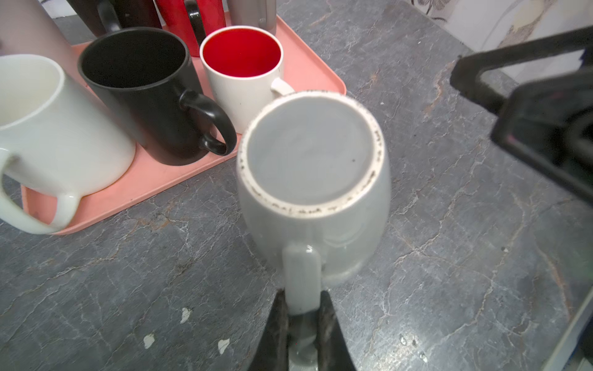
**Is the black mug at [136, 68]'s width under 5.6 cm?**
No

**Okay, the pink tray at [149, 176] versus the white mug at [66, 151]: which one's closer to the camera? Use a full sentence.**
In the comparison between the pink tray at [149, 176] and the white mug at [66, 151], the closer to the camera is the white mug.

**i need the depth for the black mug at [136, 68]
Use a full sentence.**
The black mug at [136, 68] is at a depth of 20.1 cm.

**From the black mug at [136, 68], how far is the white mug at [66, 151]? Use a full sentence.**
The distance from the black mug at [136, 68] to the white mug at [66, 151] is 9.1 cm.

